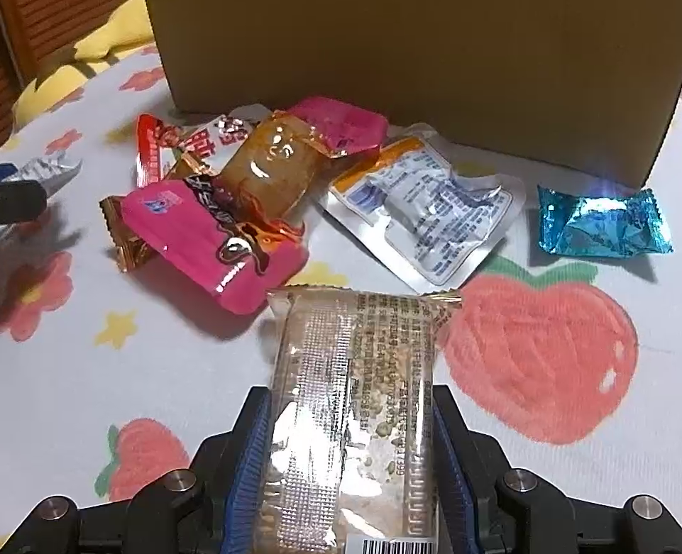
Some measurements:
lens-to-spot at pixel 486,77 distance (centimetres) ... 18.7
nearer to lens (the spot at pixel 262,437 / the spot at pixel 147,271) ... spot at pixel 262,437
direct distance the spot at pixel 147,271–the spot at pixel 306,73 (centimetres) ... 13.6
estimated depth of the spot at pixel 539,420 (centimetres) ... 12.3
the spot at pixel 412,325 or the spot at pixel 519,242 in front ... spot at pixel 412,325
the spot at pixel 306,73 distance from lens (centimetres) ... 22.4
